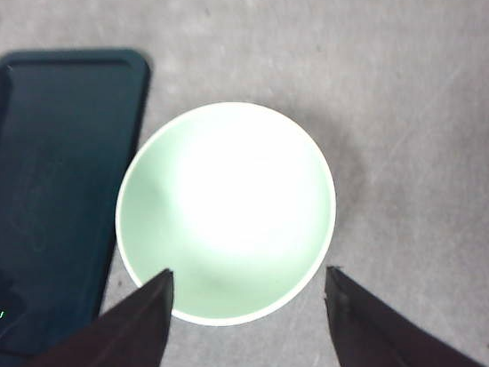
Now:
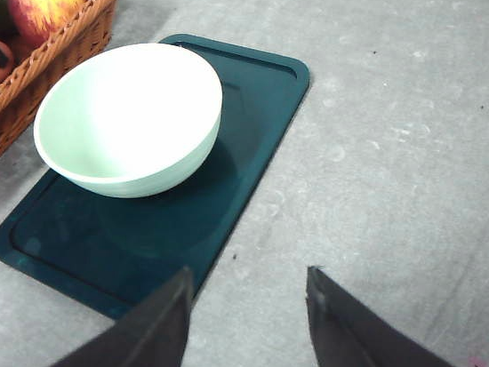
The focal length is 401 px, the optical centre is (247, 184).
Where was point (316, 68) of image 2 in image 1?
[153, 50]
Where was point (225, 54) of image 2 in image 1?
[59, 64]
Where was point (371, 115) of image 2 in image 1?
[215, 91]
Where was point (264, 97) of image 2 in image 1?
[108, 103]
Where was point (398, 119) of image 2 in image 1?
[241, 88]
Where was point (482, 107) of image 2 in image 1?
[318, 48]
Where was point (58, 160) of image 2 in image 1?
out of view
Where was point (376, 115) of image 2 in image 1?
[220, 90]
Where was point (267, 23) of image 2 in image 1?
[94, 7]
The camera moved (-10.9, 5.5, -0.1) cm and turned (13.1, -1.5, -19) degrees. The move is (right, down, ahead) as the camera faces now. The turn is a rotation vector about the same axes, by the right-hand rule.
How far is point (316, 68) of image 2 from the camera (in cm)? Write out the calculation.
Match in image 1: (153, 50)
Lens distortion: small
Without the rotation = (153, 50) rotated by (-13.1, 1.5, 19) degrees = (200, 125)
Shift in x = 200 - 316 = -116 px
Pixels from centre = 200 - 247 = -47 px
Depth = (focal length * move right - pixels from centre * move ahead) / shift = (401 * (-10.9) - (-47) * (-0.1)) / (-116) = (-4370.9 - 4.7) / (-116) = -4375.6 / (-116) = 37.7 cm
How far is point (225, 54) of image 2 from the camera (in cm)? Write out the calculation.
Match in image 1: (59, 64)
Lens distortion: small
Without the rotation = (59, 64) rotated by (-13.1, 1.5, 19) degrees = (113, 110)
Shift in x = 113 - 225 = -112 px
Pixels from centre = 113 - 247 = -134 px
Depth = (focal length * move right - pixels from centre * move ahead) / shift = (401 * (-10.9) - (-134) * (-0.1)) / (-112) = (-4370.9 - 13.4) / (-112) = -4384.3 / (-112) = 39.1 cm
